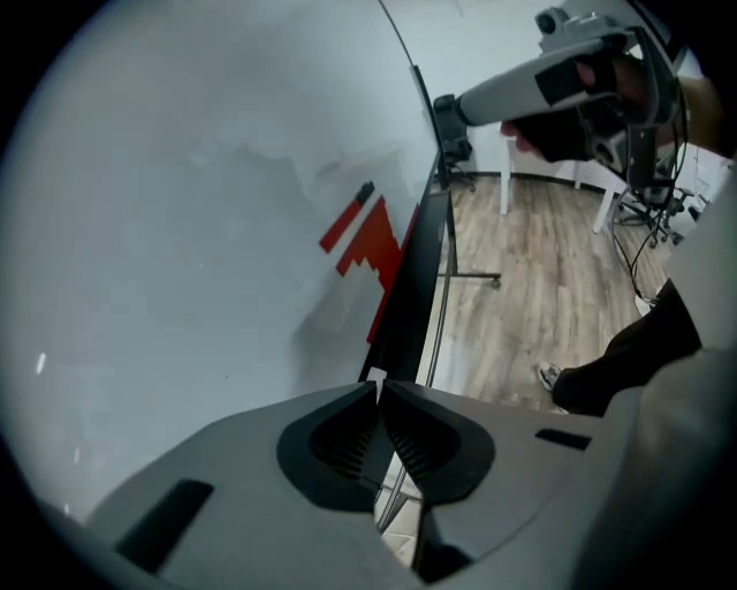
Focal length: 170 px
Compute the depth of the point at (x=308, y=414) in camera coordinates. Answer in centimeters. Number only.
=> 6.4
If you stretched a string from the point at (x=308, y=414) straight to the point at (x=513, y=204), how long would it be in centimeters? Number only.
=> 199.3
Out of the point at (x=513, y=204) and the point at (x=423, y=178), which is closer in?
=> point at (x=423, y=178)
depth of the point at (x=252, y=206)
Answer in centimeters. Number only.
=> 6.6
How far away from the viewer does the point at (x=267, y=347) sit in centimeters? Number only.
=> 7.8
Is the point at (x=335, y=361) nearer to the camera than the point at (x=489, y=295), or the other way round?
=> point at (x=335, y=361)
